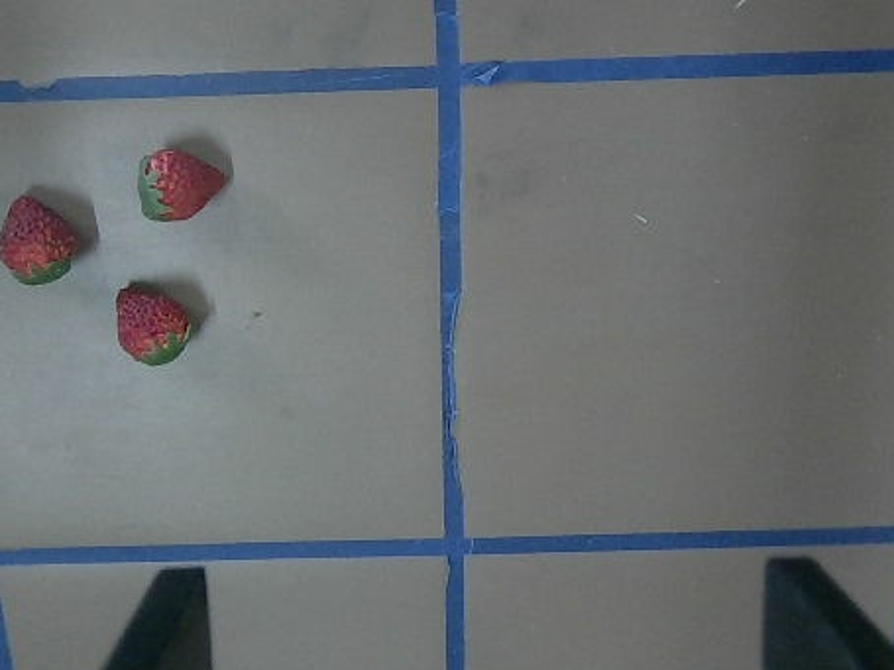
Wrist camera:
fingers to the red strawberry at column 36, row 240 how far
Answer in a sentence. The distance from the fingertips to the red strawberry at column 36, row 240 is 29.8 cm.
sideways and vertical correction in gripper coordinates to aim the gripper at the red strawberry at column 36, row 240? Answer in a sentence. Aligning the claw with the red strawberry at column 36, row 240 in the tool frame takes 17.7 cm left and 3.9 cm up.
